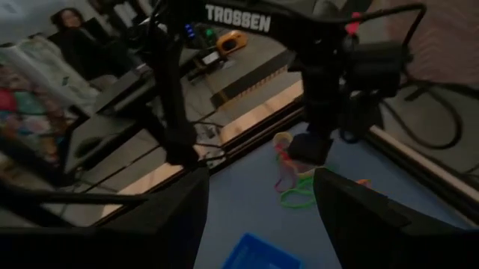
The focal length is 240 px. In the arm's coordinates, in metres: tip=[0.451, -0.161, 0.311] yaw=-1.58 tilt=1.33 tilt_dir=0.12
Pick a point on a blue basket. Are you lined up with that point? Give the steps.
Blue basket: at (255, 255)
Going straight down, the gripper lands: below the picture
Offset right in the picture ≈ -0.139 m
Offset up in the picture ≈ 0.134 m
Picture right, in the arm's axes = (cos(yaw), sin(yaw)) = (cos(-1.58), sin(-1.58)) = (-0.009, -1.000)
Picture up, in the arm's axes = (-sin(yaw), cos(yaw)) = (1.000, -0.009)
Move = offset right · picture right + offset up · picture up = -0.139 · (-0.009, -1.000) + 0.134 · (1.000, -0.009) = (0.135, 0.138) m
Goal = tip + move = (0.451, -0.161) + (0.135, 0.138) = (0.586, -0.023) m
Length of the move = √(0.135² + 0.138²) = 0.193 m
Lined up (within 0.02 m)? 0.193 ≥ 0.02, so no
